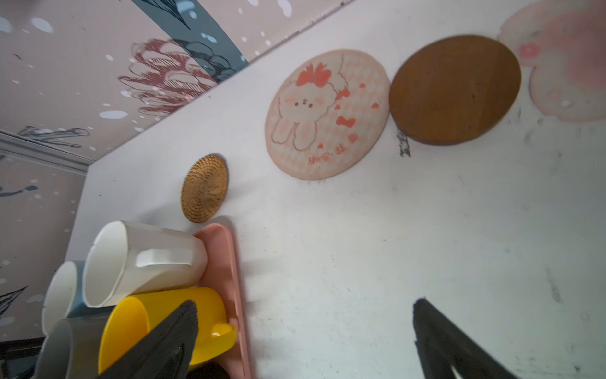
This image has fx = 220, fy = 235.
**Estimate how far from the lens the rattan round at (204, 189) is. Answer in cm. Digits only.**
36.1

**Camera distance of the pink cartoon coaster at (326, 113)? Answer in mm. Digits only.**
285

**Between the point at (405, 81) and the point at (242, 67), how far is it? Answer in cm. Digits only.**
33.3

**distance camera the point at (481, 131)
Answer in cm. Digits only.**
19.3

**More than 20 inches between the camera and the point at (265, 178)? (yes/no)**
no

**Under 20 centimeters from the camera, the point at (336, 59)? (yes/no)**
no

